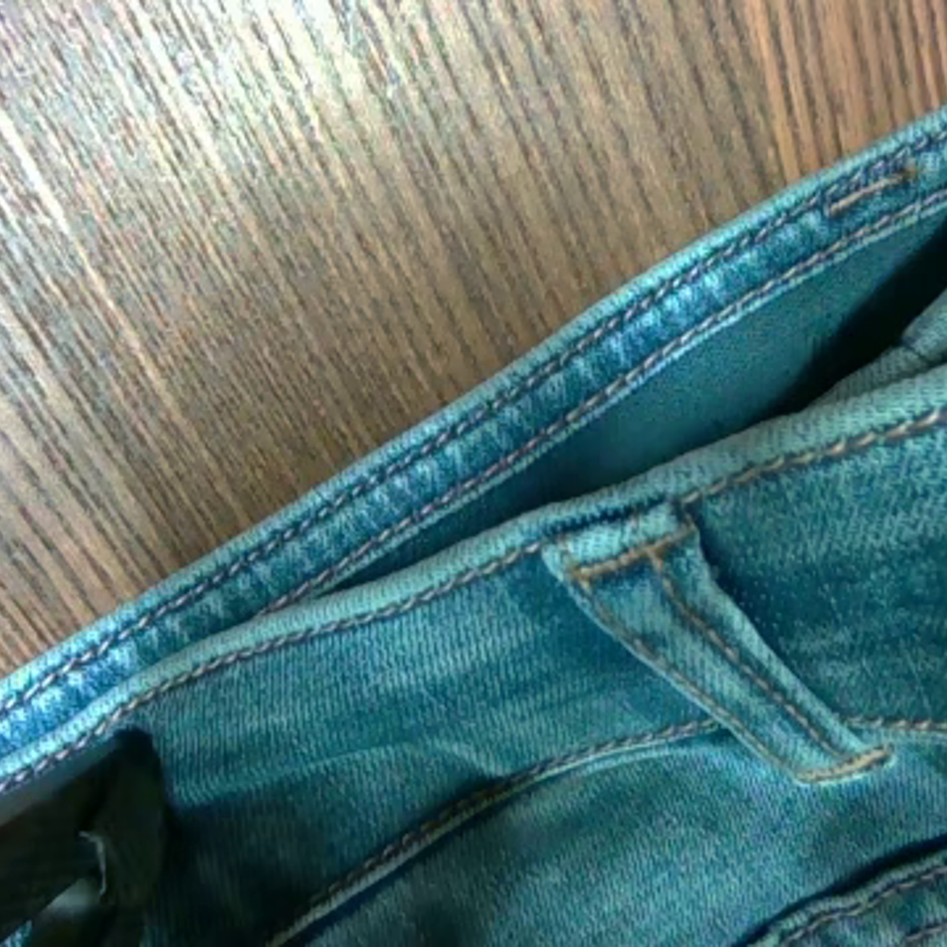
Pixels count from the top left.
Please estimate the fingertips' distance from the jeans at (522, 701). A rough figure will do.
0.01 meters
